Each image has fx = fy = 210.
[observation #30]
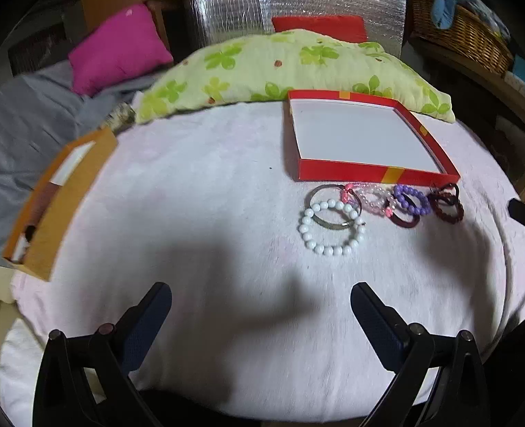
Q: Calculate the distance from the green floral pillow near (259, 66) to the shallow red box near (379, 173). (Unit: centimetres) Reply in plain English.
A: approx 35.5 cm
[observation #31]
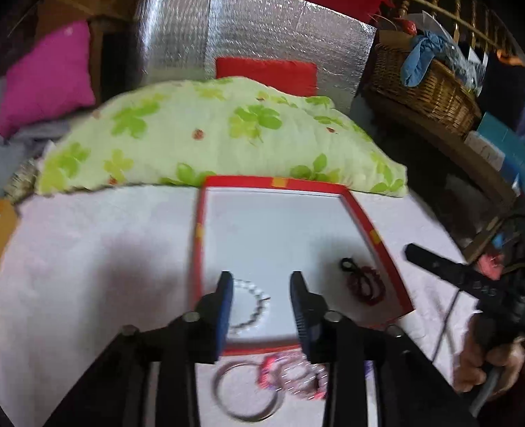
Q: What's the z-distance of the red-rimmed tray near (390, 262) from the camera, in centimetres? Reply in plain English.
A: Roughly 26.9 cm from the viewpoint.
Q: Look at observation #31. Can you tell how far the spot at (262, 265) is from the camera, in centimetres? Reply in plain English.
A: It's 25.6 cm away.
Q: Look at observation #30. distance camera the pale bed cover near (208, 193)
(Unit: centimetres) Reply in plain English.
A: Approximately 26.3 cm.
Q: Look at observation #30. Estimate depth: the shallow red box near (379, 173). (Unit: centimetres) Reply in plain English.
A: About 23.7 cm.
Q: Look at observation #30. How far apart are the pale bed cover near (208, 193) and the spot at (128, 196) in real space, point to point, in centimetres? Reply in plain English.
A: They're about 14.2 cm apart.
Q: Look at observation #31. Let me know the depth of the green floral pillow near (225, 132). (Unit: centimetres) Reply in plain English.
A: The green floral pillow near (225, 132) sits about 34.2 cm away.
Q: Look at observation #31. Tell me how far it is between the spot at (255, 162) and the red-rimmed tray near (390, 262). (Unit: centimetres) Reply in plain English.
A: Close to 27.5 cm.
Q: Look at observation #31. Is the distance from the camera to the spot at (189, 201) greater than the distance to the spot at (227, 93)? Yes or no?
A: no
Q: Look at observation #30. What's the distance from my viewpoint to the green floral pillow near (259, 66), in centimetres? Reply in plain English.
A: The depth is 39.4 cm.
